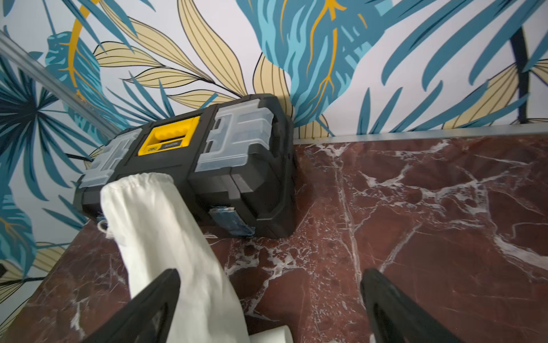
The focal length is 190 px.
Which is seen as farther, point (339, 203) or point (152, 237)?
point (339, 203)

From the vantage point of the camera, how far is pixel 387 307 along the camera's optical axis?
0.076 metres

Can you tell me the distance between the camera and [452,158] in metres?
0.340

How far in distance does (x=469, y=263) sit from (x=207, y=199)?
1.194 feet

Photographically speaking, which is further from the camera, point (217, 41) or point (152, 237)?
point (217, 41)

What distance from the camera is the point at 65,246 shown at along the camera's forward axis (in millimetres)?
622

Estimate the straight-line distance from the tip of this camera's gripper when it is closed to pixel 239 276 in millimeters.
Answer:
294

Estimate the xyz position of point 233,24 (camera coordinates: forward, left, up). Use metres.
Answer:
(0.350, 0.066, 0.245)

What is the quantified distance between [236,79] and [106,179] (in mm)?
312

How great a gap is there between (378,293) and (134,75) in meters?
0.638

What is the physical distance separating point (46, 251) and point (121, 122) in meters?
0.426

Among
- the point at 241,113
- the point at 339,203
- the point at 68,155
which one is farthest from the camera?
the point at 68,155

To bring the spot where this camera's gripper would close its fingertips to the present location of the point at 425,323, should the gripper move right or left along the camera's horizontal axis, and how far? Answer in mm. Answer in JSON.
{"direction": "right", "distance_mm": 50}

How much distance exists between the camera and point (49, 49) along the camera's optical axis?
0.503 m

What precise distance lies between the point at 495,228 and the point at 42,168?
1.045 meters

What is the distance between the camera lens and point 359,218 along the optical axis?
1.106ft

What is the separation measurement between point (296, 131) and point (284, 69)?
15.4cm

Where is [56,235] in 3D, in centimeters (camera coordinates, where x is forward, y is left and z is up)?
(60.0, 66.7, -19.6)

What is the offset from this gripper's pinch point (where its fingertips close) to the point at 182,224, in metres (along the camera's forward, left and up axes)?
(0.117, 0.097, -0.006)

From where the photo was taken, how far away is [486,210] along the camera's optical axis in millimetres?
283

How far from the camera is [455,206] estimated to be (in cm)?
29.9

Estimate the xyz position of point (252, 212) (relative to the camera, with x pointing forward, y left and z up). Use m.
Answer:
(0.262, 0.023, -0.055)

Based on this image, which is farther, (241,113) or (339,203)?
(339,203)

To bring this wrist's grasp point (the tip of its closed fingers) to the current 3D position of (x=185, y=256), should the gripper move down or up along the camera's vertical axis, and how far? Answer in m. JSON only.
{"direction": "down", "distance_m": 0.039}

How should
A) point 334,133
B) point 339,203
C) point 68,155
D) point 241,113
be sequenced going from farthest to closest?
point 68,155
point 334,133
point 339,203
point 241,113

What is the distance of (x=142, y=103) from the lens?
577 mm

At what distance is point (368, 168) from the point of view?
1.258 feet
